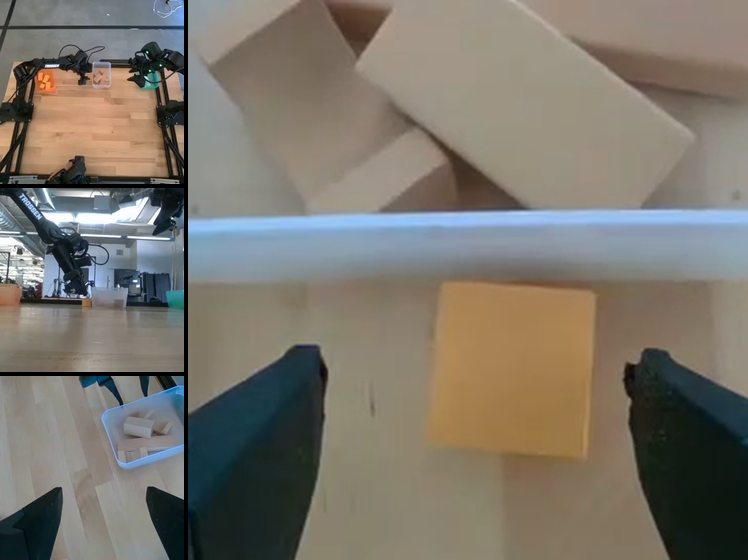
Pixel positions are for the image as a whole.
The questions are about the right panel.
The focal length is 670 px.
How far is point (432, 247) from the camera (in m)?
0.114
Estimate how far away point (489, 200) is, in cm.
14.5
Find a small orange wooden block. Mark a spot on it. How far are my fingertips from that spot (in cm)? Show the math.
Where the fingertips would meet: pixel (478, 381), depth: about 11.0 cm
Small orange wooden block: pixel (514, 367), depth: about 12.4 cm
Forward = object depth - fingertip depth = 12.4 - 11.0 = 1.4 cm
Right of the fingertips: about 0.8 cm
Down from the fingertips: about 0.0 cm
Total distance = sqrt(forward^2 + right^2 + down^2) = sqrt(1.4^2 + 0.8^2 + 0.0^2) = 1.6 cm
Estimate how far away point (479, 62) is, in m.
0.128
